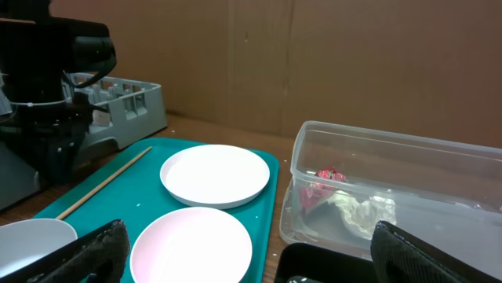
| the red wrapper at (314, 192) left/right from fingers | 77 mm to the right. |
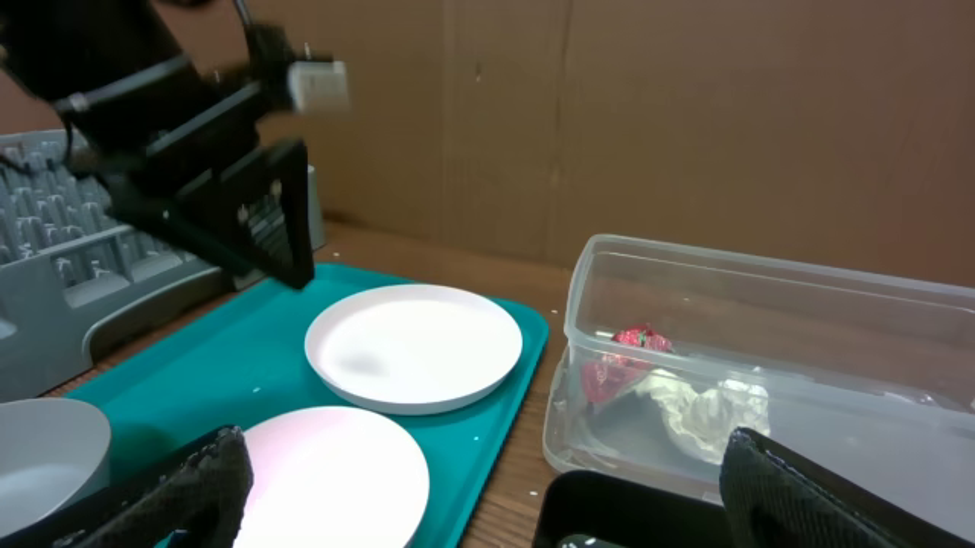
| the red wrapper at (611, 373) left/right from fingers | 77 mm to the right. |
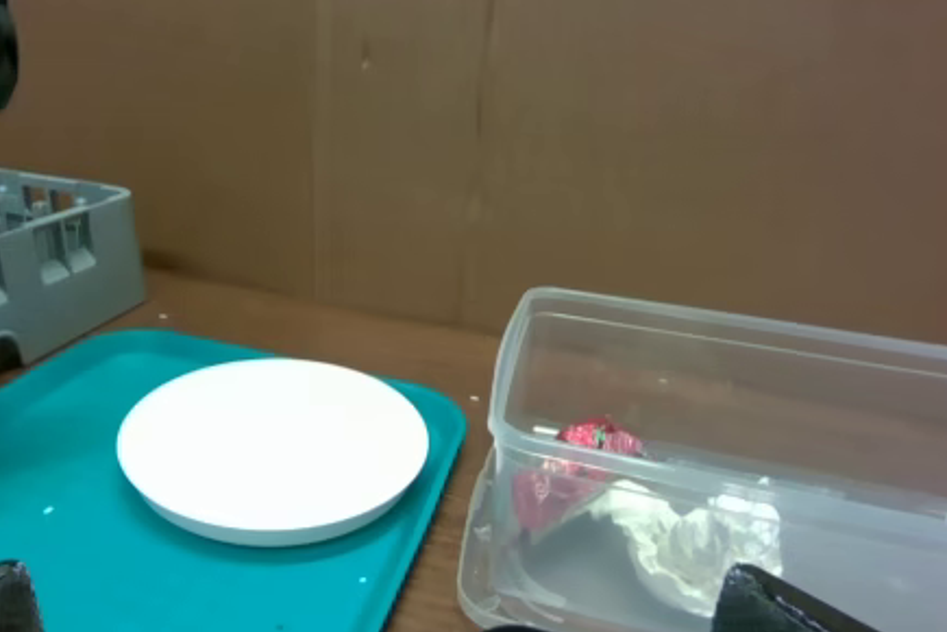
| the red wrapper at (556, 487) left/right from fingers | 78 mm to the right. |
